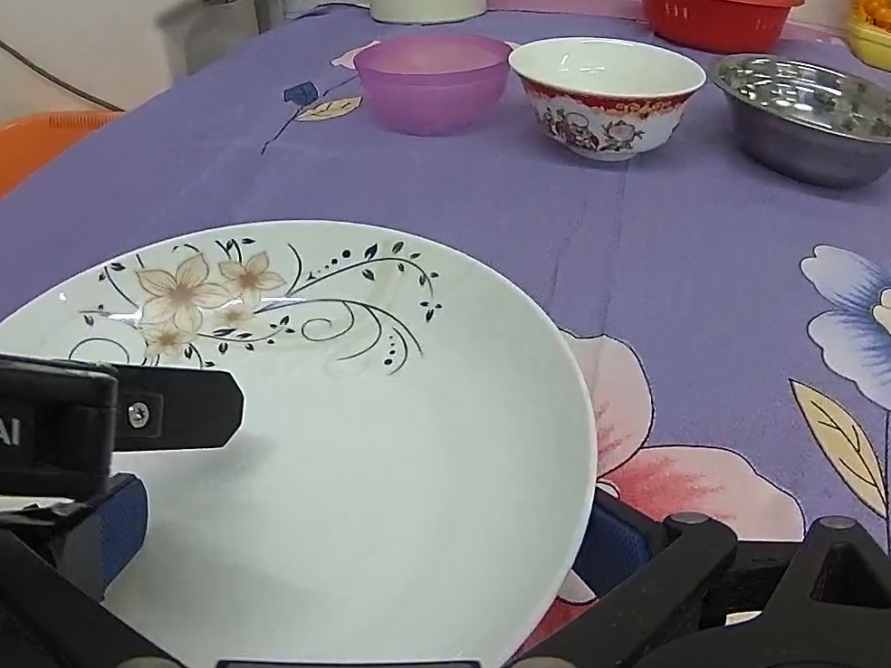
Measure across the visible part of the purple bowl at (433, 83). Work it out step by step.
Real span ≈ 8.7 cm
Opposite edges: (360, 84), (506, 84)
Span in pixels = 506 - 360 = 146 px
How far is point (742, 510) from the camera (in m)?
0.167
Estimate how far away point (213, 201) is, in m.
0.356
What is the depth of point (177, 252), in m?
0.199
